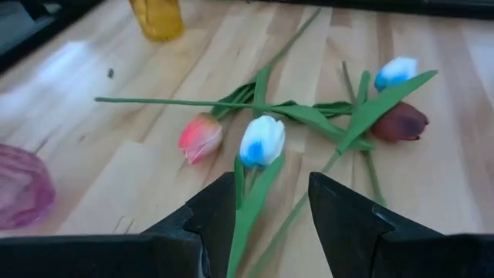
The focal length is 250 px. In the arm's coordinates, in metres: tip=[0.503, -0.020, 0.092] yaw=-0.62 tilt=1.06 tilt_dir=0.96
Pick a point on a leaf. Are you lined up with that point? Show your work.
Leaf: pixel (249, 211)
Going straight down, the gripper lands at: (266, 252)
Offset right in the image ≈ -0.011 m
Offset up in the image ≈ 0.023 m
Image right, in the arm's axes = (cos(yaw), sin(yaw)) = (cos(-0.62), sin(-0.62)) = (0.814, -0.581)
Image up, in the arm's axes = (-sin(yaw), cos(yaw)) = (0.581, 0.814)
Move = offset right × image right + offset up × image up = -0.011 × (0.814, -0.581) + 0.023 × (0.581, 0.814) = (0.004, 0.025) m
Goal = tip + move = (0.503, -0.020) + (0.004, 0.025) = (0.507, 0.005) m
Length of the move = √(0.004² + 0.025²) = 0.025 m
Lined up (within 0.02 m)? 0.025 ≥ 0.02, so no
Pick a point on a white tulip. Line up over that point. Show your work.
White tulip: pixel (263, 140)
Going straight down, the gripper lands at: (266, 252)
Offset right in the image ≈ 0.001 m
Offset up in the image ≈ 0.077 m
Image right, in the arm's axes = (cos(yaw), sin(yaw)) = (cos(-0.62), sin(-0.62)) = (0.814, -0.581)
Image up, in the arm's axes = (-sin(yaw), cos(yaw)) = (0.581, 0.814)
Move = offset right × image right + offset up × image up = 0.001 × (0.814, -0.581) + 0.077 × (0.581, 0.814) = (0.046, 0.062) m
Goal = tip + move = (0.503, -0.020) + (0.046, 0.062) = (0.549, 0.042) m
Length of the move = √(0.046² + 0.062²) = 0.077 m
Lined up before the move (within 0.02 m)? 0.077 ≥ 0.02, so no
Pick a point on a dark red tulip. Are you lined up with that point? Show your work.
Dark red tulip: pixel (400, 126)
Going straight down, the gripper lands at: (266, 252)
Offset right in the image ≈ 0.118 m
Offset up in the image ≈ 0.090 m
Image right, in the arm's axes = (cos(yaw), sin(yaw)) = (cos(-0.62), sin(-0.62)) = (0.814, -0.581)
Image up, in the arm's axes = (-sin(yaw), cos(yaw)) = (0.581, 0.814)
Move = offset right × image right + offset up × image up = 0.118 × (0.814, -0.581) + 0.090 × (0.581, 0.814) = (0.148, 0.005) m
Goal = tip + move = (0.503, -0.020) + (0.148, 0.005) = (0.651, -0.015) m
Length of the move = √(0.148² + 0.005²) = 0.148 m
Lined up (within 0.02 m)? 0.148 ≥ 0.02, so no
